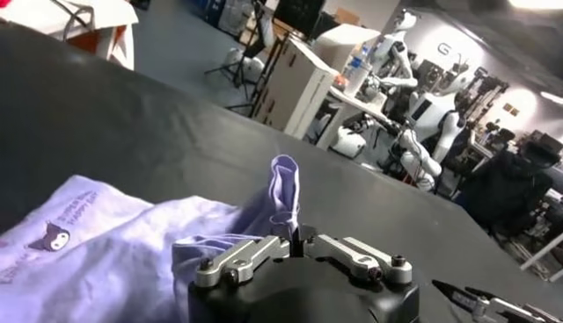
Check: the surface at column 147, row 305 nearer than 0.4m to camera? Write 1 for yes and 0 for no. 1
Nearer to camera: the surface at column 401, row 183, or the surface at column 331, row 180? the surface at column 331, row 180
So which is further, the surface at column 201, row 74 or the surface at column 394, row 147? the surface at column 201, row 74
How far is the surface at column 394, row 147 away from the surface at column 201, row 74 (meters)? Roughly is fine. 2.2m
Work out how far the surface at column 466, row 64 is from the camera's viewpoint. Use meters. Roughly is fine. 1.8m
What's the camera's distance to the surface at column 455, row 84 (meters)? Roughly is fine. 1.8m
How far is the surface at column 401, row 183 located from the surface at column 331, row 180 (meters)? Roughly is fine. 0.3m
